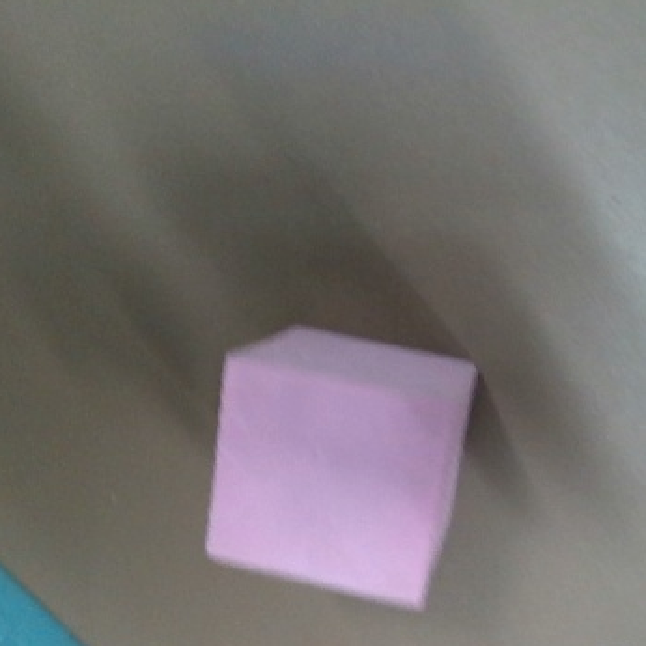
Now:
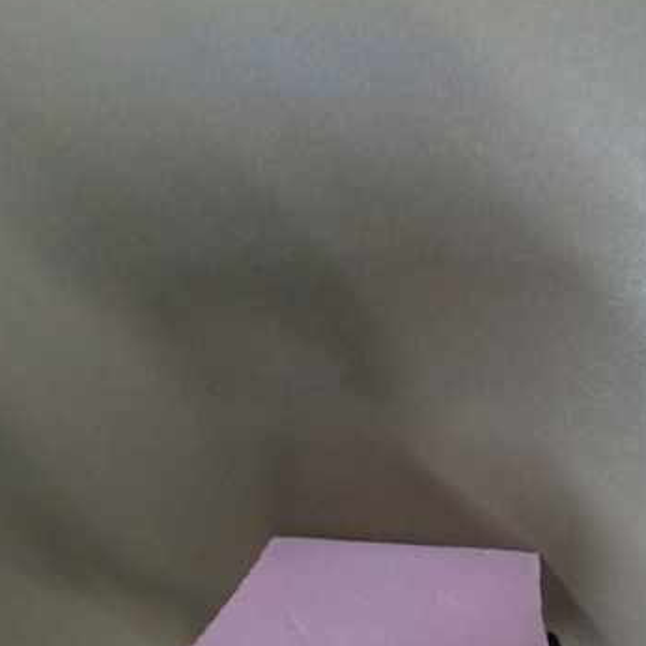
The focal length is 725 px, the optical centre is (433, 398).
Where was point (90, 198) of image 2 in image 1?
[232, 71]
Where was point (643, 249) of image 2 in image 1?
[600, 196]
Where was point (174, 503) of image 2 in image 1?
[240, 301]
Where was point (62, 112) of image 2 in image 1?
[227, 5]
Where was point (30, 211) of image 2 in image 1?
[186, 70]
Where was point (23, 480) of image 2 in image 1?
[133, 262]
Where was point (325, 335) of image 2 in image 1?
[375, 206]
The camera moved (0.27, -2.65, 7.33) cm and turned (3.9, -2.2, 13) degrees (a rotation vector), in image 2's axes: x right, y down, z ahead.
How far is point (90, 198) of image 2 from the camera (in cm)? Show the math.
In image 1: (232, 71)
Lens distortion: small
With the camera's turn undone = (232, 71) rotated by (-3.9, 2.2, -13) degrees = (206, 180)
Parallax in x = 206 - 90 = 116 px
Pixels from centre = 206 - 433 = -227 px
Depth = (focal length * move right - pixels from centre * move ahead) / parallax = (725 * 0.27 - (-227) * 7.33) / 116 = (195.75 - (-1663.91)) / 116 = 1859.66 / 116 = 16.0 cm
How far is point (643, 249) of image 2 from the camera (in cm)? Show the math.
In image 1: (600, 196)
Lens distortion: small
With the camera's turn undone = (600, 196) rotated by (-3.9, 2.2, -13) degrees = (582, 211)
Parallax in x = 582 - 643 = -61 px
Pixels from centre = 582 - 433 = 149 px
Depth = (focal length * move right - pixels from centre * move ahead) / parallax = (725 * 0.27 - 149 * 7.33) / (-61) = (195.75 - 1092.17) / (-61) = -896.42 / (-61) = 14.7 cm
